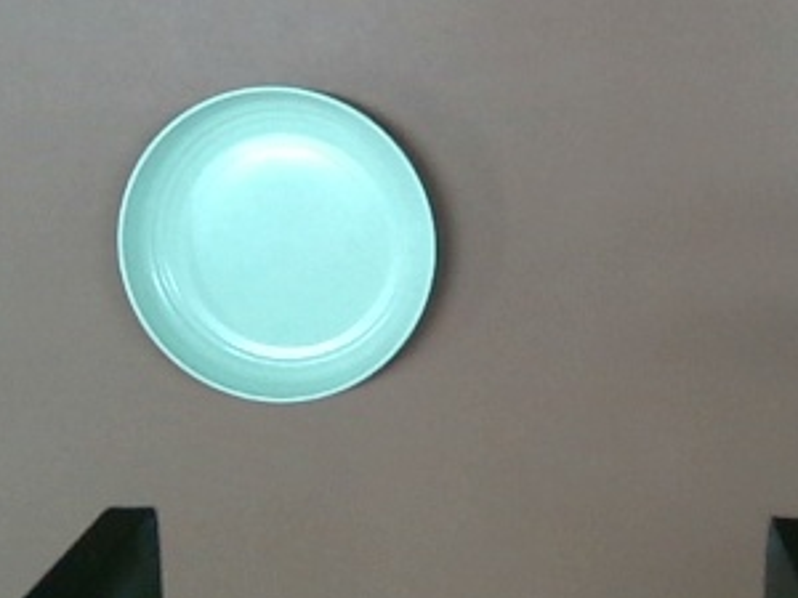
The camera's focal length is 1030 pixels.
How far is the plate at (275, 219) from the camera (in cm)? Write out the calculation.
True span ≈ 19.9 cm
Edge pixels: (118, 244), (434, 244)
Apparent span = 434 − 118 = 316 px
Depth = focal length × true span ÷ apparent span = 1030 × 19.9 ÷ 316 = 64.9 cm
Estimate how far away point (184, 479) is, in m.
0.685
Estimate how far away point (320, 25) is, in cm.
65.2
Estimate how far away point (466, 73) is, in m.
0.653
